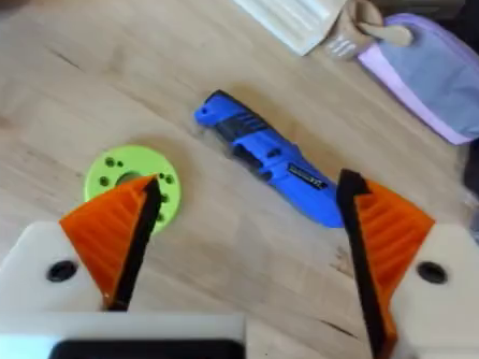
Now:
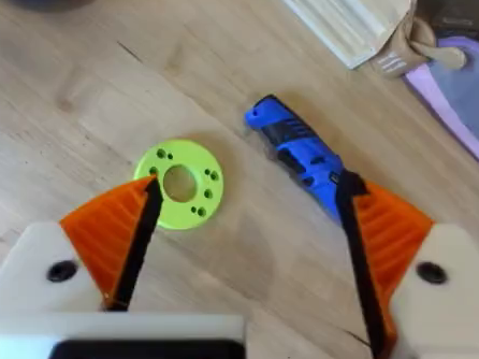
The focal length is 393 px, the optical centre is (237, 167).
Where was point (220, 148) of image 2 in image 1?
[173, 150]
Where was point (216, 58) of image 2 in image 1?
[161, 58]
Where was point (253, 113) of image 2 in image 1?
[203, 111]
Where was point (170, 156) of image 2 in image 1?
[120, 163]
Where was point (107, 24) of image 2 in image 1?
[41, 33]
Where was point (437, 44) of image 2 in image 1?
[384, 23]
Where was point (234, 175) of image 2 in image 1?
[191, 176]
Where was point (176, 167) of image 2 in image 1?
[128, 174]
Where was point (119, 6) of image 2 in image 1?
[52, 14]
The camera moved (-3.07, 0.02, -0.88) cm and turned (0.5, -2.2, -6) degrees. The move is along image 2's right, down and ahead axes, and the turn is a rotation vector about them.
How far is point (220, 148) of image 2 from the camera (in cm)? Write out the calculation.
In image 1: (173, 150)
Lens distortion: small
Without the rotation = (173, 150) rotated by (-0.5, 2.2, 6) degrees = (190, 148)
Disparity in x = 190 - 220 = -30 px
Pixels from centre = 190 - 237 = -47 px
Depth = (focal length * move right - pixels from centre * move ahead) / disparity = (393 * (-3.07) - (-47) * (-0.88)) / (-30) = (-1206.51 - 41.36) / (-30) = -1247.87 / (-30) = 41.6 cm
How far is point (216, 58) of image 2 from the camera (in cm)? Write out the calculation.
In image 1: (161, 58)
Lens distortion: small
Without the rotation = (161, 58) rotated by (-0.5, 2.2, 6) degrees = (188, 56)
Disparity in x = 188 - 216 = -28 px
Pixels from centre = 188 - 237 = -49 px
Depth = (focal length * move right - pixels from centre * move ahead) / disparity = (393 * (-3.07) - (-49) * (-0.88)) / (-28) = (-1206.51 - 43.12) / (-28) = -1249.63 / (-28) = 44.6 cm
